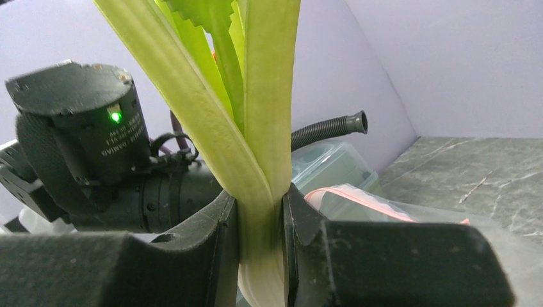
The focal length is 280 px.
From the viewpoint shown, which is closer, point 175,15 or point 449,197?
point 175,15

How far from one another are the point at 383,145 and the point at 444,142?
166 mm

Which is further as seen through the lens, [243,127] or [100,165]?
[100,165]

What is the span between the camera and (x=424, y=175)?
69.6 cm

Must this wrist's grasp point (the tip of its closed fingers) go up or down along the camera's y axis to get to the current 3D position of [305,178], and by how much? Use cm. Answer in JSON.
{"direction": "down", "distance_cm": 3.5}

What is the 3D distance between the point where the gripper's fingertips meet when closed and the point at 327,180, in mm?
451

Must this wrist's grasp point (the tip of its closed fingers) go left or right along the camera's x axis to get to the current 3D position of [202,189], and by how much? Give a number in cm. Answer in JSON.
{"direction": "left", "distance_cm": 4.5}

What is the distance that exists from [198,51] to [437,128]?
85.7 centimetres

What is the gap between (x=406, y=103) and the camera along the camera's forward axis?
842mm

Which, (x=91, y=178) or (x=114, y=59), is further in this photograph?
(x=114, y=59)

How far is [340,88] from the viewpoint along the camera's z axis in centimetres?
80.3

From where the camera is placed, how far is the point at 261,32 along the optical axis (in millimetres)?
94

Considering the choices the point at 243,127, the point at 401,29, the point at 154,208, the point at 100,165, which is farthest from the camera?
the point at 401,29

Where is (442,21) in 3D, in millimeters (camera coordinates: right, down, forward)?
(359, -283, 593)

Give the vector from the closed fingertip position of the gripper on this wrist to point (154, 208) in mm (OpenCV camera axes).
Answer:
(-77, 20, 38)

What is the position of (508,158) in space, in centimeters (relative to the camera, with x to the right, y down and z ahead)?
(48.9, 1.4, 57.8)

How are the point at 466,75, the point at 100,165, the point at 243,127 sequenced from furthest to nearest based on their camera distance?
1. the point at 466,75
2. the point at 100,165
3. the point at 243,127

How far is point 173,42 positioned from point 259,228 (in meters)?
0.078

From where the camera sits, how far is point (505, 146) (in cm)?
61.2

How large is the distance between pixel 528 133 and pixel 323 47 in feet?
1.690

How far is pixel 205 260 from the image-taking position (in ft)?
0.215

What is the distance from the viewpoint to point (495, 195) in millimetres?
522

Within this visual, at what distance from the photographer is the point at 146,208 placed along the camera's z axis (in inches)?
7.34

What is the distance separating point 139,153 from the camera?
176mm

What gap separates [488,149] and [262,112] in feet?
2.383

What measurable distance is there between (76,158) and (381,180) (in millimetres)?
770

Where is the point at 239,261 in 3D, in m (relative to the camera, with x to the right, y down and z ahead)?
(-0.016, 0.048, 0.123)
